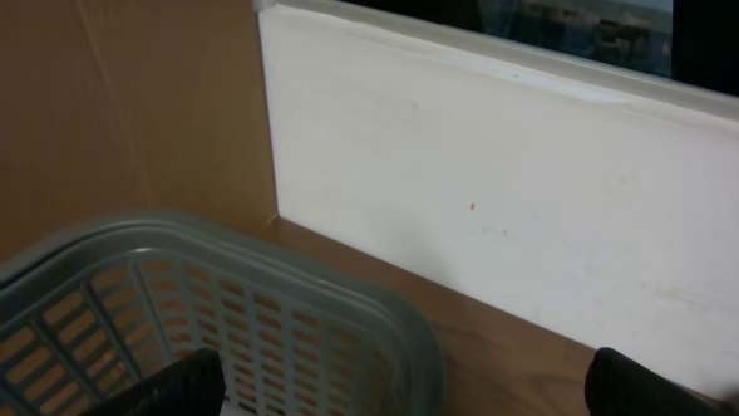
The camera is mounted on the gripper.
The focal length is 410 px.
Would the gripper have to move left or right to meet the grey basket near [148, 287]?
left

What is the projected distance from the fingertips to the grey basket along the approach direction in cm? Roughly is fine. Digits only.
22

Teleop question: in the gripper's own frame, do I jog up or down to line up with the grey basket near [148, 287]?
down

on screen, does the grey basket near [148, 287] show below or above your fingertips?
above

